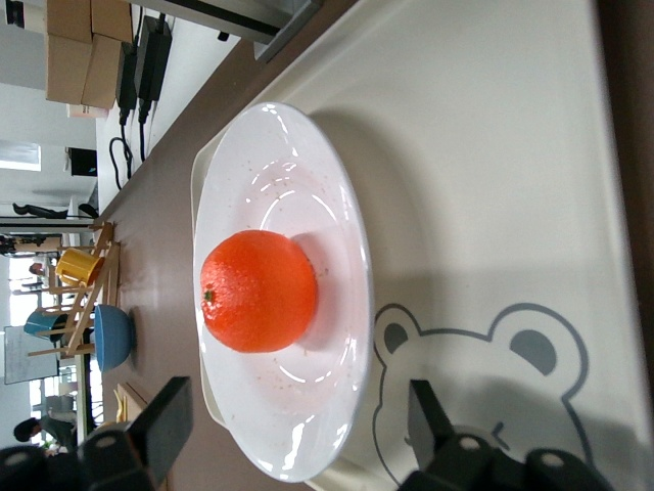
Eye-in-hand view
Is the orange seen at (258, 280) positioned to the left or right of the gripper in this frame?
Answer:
left
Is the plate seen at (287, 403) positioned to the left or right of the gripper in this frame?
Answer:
left
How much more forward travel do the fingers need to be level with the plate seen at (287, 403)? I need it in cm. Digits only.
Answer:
9.7
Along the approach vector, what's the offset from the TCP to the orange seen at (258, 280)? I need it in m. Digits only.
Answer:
0.053
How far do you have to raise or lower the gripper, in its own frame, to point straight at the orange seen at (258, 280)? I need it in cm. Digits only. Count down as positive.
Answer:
-3.6
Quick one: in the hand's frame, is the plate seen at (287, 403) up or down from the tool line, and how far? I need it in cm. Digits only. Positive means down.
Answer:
5.7
